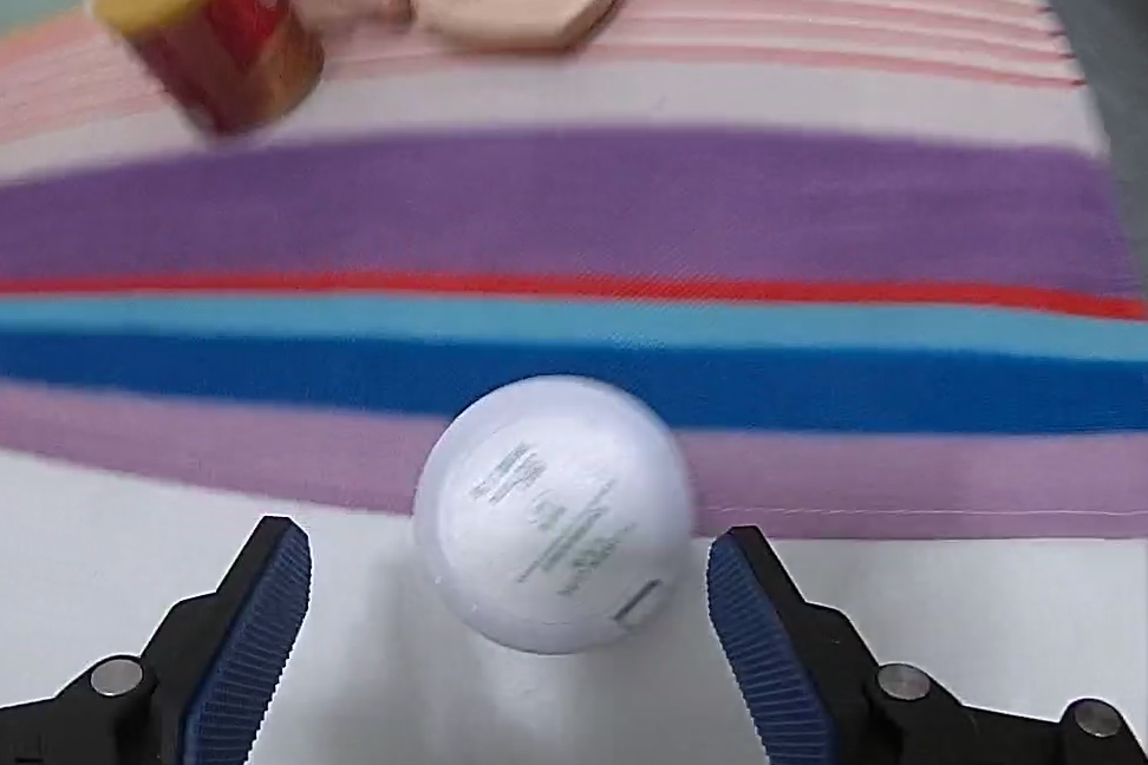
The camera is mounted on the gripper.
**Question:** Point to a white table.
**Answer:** 28,547

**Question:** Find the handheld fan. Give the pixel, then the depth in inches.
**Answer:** No handheld fan in view, so I can't say.

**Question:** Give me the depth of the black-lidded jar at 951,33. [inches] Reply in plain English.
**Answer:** I don't see the black-lidded jar anywhere in the frame.

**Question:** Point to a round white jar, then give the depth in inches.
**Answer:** 554,511, 5.2 inches

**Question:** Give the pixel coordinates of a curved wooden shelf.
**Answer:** The camera can't see the curved wooden shelf from here.

